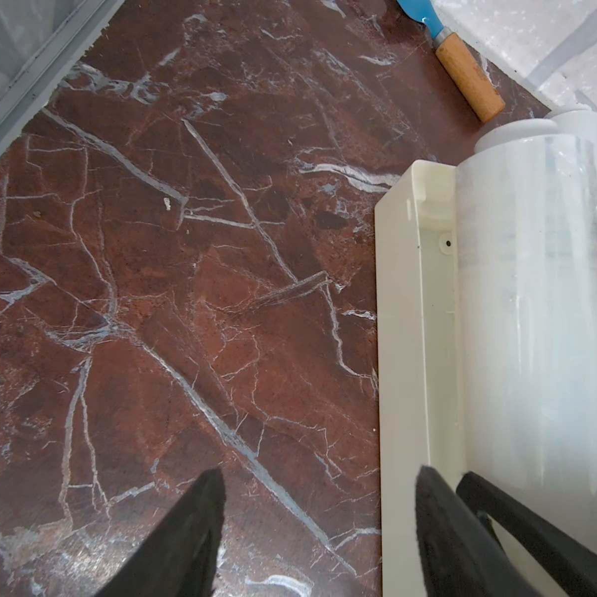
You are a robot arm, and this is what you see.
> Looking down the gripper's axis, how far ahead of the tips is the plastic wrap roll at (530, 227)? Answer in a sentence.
The plastic wrap roll at (530, 227) lies ahead of the gripper tips, along the gripper axis, by 91 mm.
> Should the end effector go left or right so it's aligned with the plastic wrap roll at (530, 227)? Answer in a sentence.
Aligning the TCP with the plastic wrap roll at (530, 227) requires a shift to the right.
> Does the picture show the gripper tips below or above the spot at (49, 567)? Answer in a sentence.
In the picture, the gripper tips are above the spot at (49, 567).
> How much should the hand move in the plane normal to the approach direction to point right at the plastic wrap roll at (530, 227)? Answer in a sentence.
It's 99 mm right and 45 mm up in the gripper's frame.
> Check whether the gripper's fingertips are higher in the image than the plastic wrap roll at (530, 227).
No.
